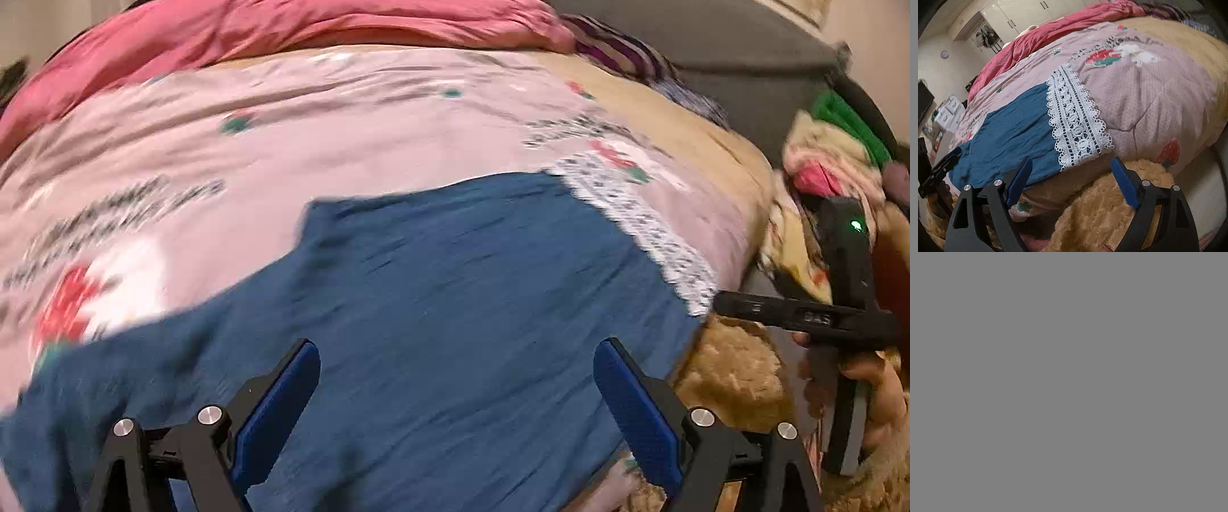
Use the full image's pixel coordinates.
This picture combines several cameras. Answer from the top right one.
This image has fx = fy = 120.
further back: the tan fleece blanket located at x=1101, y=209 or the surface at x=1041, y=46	surface at x=1041, y=46
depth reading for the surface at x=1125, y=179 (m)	0.077
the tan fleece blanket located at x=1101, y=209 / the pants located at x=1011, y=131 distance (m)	0.194
